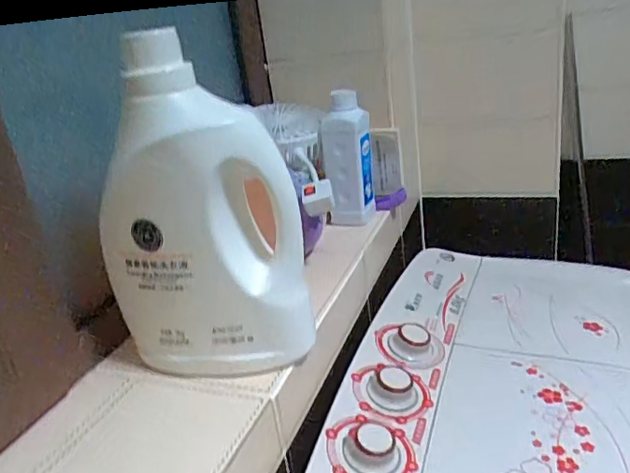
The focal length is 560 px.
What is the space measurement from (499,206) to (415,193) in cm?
22.0

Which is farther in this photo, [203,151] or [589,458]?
[589,458]

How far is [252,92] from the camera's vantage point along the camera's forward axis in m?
1.05

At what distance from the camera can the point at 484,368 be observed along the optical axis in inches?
26.46

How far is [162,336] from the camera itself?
21.25 inches

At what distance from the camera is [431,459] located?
0.55 metres

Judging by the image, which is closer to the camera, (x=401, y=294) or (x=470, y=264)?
(x=401, y=294)

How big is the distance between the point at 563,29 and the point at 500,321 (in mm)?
445

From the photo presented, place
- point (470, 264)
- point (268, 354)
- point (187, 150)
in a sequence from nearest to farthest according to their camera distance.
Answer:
1. point (187, 150)
2. point (268, 354)
3. point (470, 264)

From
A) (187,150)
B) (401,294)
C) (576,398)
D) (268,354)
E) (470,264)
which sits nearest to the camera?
(187,150)

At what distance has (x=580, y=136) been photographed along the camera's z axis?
3.524 ft

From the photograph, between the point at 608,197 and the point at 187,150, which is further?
the point at 608,197

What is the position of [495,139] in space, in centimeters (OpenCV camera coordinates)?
(31.6, -16.9, 97.4)

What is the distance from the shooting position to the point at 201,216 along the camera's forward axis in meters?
0.48

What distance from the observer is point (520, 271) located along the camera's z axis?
2.945 feet

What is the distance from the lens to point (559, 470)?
0.53 m

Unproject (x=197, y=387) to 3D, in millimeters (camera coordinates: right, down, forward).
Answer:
(-112, 145, 534)

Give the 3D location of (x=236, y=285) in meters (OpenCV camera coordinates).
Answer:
(-0.070, 0.044, 0.499)

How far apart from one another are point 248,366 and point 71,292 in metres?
0.20

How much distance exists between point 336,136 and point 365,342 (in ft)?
1.01

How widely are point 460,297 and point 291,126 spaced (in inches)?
14.56

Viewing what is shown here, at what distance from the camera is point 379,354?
27.52 inches

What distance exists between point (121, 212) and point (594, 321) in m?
0.62
